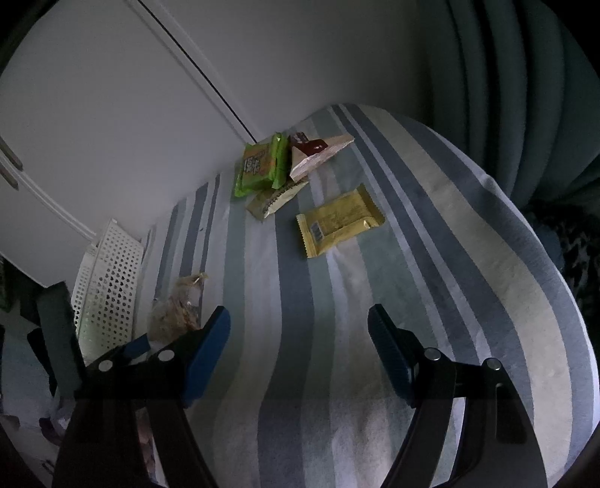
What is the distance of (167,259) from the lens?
34.1 cm

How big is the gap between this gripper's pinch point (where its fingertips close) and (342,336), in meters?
0.054

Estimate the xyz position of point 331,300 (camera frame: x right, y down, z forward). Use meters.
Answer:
(0.025, 0.043, 0.183)

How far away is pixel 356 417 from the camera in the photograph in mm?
121

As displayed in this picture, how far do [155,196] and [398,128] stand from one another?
0.445 meters

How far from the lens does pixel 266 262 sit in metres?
0.235

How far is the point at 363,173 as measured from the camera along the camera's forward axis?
24.2cm

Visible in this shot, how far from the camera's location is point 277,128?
1.219ft

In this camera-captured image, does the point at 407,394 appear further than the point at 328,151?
No

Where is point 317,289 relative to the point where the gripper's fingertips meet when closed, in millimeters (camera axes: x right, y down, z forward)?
(13, 0, 65)

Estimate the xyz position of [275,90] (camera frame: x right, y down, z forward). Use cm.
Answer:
(-4.1, -25.8, 31.6)

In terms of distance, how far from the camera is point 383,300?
16.3cm

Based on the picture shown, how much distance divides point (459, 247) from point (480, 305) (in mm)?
51

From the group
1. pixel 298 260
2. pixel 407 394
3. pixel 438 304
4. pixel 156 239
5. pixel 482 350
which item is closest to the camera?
pixel 407 394

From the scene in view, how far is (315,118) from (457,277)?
337 millimetres

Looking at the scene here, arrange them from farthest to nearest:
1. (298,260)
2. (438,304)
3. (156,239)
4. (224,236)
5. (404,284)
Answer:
(156,239) → (224,236) → (298,260) → (404,284) → (438,304)

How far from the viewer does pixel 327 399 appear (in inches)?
5.42

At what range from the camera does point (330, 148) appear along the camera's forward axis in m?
0.233

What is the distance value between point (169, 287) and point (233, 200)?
0.164 meters

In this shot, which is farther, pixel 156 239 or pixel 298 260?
pixel 156 239

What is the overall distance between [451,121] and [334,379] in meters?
0.426

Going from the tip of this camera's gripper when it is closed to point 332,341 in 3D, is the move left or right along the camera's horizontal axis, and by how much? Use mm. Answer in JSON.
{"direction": "right", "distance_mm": 23}

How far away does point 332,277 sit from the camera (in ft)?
0.636

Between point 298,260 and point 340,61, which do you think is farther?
point 340,61

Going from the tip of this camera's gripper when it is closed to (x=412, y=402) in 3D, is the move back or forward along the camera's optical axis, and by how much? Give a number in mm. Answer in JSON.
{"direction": "back", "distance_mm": 72}

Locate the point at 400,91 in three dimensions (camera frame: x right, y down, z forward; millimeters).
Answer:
(201, -313, 356)

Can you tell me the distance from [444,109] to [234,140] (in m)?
0.375
